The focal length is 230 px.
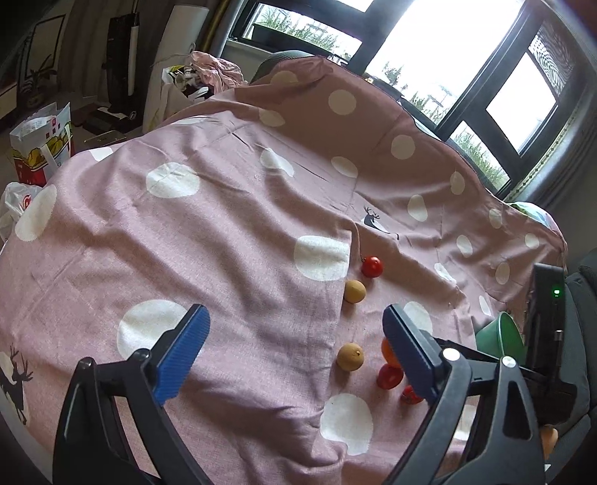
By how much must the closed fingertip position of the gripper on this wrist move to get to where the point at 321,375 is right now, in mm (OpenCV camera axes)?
(17, 64, 22)

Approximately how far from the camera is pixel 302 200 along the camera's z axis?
0.293m

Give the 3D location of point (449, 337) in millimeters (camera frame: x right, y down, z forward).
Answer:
(235, 146, 282)

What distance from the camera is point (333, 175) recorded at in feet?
1.420

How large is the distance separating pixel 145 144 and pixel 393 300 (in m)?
0.415

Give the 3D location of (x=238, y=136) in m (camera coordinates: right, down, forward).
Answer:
(-0.105, -0.187, 0.358)

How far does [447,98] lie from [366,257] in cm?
124.9

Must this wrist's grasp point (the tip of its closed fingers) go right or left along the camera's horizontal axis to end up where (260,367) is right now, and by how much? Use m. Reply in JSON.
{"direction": "left", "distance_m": 0.030}

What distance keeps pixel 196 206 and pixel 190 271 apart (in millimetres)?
79

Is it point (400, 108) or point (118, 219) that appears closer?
point (118, 219)

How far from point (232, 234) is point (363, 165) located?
15.54 inches

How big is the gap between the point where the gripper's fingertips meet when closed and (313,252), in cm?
11.8

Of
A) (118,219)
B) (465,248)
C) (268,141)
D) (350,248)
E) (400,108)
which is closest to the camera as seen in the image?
(118,219)

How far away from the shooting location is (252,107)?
416 millimetres

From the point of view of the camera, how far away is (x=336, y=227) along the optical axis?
282 millimetres

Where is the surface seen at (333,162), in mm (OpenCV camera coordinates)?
(73, -177, 471)

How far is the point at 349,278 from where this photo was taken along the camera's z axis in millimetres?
279

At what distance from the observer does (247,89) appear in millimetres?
423

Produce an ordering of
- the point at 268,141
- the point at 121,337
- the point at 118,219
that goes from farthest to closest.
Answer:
the point at 268,141, the point at 118,219, the point at 121,337

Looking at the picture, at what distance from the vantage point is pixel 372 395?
18.7 cm

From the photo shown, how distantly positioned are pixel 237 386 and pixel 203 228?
15.1 centimetres

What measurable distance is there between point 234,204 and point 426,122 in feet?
4.137

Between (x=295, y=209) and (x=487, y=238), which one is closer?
(x=295, y=209)

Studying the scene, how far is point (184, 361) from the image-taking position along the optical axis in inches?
3.04

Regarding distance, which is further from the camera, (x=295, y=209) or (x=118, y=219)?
(x=295, y=209)

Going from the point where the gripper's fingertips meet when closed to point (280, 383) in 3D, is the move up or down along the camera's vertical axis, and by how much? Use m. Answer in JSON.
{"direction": "down", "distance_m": 0.068}

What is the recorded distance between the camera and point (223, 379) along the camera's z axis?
128mm
